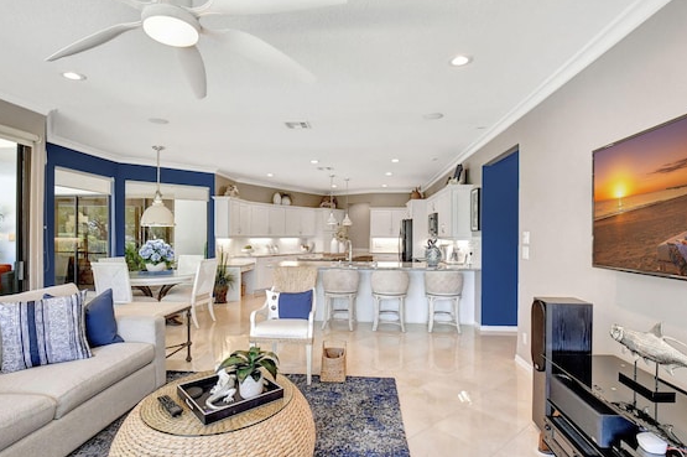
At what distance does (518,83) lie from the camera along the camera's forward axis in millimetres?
3314

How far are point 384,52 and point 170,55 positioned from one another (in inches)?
62.4

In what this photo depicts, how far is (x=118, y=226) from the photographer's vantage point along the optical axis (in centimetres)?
663

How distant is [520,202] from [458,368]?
182cm

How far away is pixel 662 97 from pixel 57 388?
3.76m

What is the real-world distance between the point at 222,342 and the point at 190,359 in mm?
715

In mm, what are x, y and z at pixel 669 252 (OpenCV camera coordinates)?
(1606, 117, 1859)

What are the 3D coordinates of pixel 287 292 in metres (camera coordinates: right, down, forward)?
(-0.60, 0.70, 4.15)

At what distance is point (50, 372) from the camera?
94.6 inches

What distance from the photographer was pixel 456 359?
13.5 ft

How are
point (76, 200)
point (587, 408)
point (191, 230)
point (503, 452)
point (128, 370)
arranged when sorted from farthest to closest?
point (191, 230) > point (76, 200) > point (128, 370) > point (503, 452) > point (587, 408)

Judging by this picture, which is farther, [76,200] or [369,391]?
[76,200]

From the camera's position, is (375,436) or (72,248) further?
(72,248)

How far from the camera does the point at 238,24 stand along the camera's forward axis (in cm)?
245

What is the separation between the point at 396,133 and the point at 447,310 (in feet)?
9.13

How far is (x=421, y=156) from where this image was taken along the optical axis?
6.45 metres

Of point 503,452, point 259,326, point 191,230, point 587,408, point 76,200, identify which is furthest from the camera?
point 191,230

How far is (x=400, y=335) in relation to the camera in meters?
5.10

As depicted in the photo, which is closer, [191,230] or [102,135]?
[102,135]

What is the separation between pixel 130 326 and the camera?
124 inches

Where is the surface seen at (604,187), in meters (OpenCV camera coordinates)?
(1.64, -0.26, 2.38)

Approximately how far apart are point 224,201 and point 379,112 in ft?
15.4

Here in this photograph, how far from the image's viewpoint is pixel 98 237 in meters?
6.52
